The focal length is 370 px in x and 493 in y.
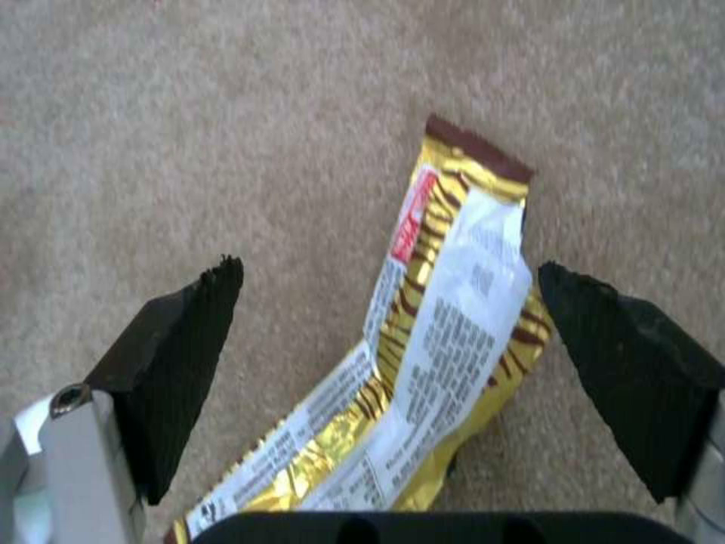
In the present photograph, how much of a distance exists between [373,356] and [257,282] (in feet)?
0.26

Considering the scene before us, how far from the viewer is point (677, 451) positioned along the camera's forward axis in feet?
0.25

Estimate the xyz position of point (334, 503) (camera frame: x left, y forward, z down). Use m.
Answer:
(0.012, 0.158, 0.075)

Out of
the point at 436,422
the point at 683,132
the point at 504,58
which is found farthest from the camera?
the point at 504,58

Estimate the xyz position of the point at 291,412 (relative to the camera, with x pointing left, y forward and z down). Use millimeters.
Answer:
(34, 176, 51)

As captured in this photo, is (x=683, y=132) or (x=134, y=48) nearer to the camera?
(x=683, y=132)

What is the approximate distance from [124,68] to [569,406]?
1.221ft

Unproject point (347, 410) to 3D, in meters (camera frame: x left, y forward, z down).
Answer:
(0.007, 0.171, 0.049)

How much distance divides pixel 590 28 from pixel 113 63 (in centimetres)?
36.7

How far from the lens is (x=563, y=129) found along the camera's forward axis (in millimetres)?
206

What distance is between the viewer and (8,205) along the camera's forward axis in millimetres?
279

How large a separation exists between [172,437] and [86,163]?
0.28m

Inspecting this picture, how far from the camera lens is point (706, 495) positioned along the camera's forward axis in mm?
69

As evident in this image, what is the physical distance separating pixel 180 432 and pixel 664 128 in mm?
245

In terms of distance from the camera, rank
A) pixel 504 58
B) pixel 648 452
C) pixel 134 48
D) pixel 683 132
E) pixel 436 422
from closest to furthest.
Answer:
pixel 648 452, pixel 436 422, pixel 683 132, pixel 504 58, pixel 134 48

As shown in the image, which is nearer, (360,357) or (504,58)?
(360,357)

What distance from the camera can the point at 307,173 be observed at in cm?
23.2

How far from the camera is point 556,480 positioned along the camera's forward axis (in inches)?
6.01

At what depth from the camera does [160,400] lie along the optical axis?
0.07 metres

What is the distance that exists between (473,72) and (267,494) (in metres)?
0.21

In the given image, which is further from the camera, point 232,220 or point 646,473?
point 232,220

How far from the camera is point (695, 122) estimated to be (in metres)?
0.19

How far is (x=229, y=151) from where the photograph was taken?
25.3 centimetres
